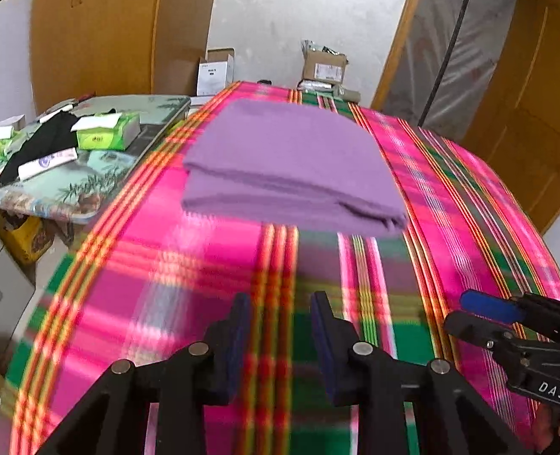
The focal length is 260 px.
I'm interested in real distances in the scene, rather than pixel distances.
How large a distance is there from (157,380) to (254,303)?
0.346 feet

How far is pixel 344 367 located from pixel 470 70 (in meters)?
1.960

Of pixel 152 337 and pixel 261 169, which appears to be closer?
pixel 152 337

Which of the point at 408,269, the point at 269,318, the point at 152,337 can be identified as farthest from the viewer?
the point at 408,269

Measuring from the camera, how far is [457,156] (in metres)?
0.510

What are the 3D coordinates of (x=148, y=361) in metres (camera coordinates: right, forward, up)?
(-0.077, 0.124, -0.077)

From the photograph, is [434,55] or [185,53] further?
[434,55]

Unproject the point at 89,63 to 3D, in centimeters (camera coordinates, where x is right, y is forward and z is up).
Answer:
(-77.1, 68.5, 66.3)

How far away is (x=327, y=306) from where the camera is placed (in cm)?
10.4

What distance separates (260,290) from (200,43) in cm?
136.3

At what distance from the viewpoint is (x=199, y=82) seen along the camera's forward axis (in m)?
1.132

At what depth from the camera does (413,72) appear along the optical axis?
1.266 meters

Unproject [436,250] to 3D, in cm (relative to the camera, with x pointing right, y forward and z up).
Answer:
(16.8, 24.3, -2.4)

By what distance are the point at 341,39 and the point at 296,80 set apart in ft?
1.092

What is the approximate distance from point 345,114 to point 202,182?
402 mm

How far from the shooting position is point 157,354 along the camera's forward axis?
0.420ft

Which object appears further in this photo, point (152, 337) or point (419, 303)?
point (419, 303)

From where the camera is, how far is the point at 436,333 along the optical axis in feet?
0.562

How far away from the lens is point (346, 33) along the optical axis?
1009mm

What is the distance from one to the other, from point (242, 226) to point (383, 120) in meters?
0.492

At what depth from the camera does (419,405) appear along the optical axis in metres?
0.059

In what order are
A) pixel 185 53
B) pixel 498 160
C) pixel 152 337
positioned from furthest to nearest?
pixel 498 160, pixel 185 53, pixel 152 337

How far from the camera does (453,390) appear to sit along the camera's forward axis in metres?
0.052
